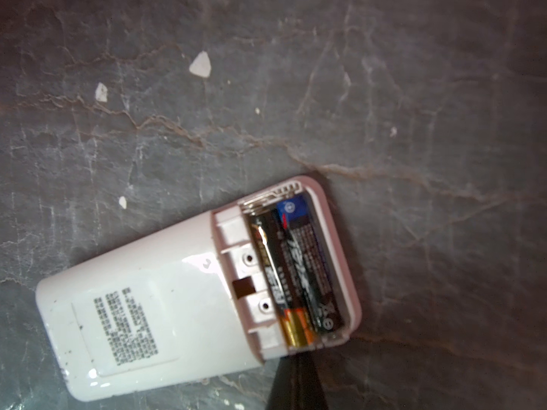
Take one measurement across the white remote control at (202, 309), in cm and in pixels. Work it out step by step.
Actual span ≈ 5.2 cm
Edge pixels: (173, 225), (225, 373)
Span in the image = √((225 - 173)² + (373 - 225)²) = 157 px
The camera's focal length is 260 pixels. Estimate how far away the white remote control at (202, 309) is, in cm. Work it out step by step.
Depth = focal length × actual span / span in the image = 260 × 5.2 / 157 = 8.6 cm
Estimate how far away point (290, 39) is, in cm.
8.6
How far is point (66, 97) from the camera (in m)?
0.113
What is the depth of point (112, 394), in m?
0.104
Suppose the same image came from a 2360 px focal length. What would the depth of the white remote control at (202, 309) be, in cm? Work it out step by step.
Depth = focal length × actual span / span in the image = 2360 × 5.2 / 157 = 78.2 cm
